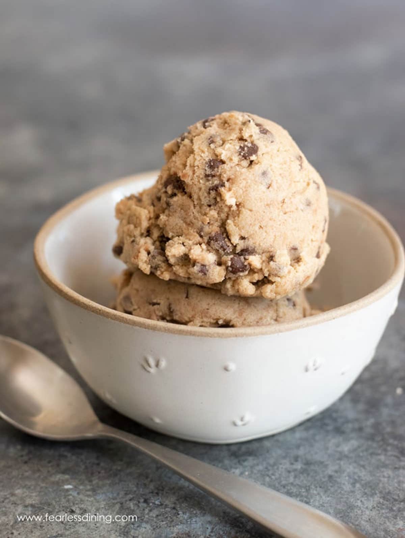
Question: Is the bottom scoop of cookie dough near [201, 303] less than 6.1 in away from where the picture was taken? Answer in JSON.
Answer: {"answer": false}

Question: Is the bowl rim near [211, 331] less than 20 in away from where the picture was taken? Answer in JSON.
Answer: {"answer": true}

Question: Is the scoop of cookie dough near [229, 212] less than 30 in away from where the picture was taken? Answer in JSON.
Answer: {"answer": true}

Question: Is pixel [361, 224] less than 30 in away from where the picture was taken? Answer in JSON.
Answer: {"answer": true}

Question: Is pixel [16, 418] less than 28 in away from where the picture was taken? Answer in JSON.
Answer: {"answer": true}

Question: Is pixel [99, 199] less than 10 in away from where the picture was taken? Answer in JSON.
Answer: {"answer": false}

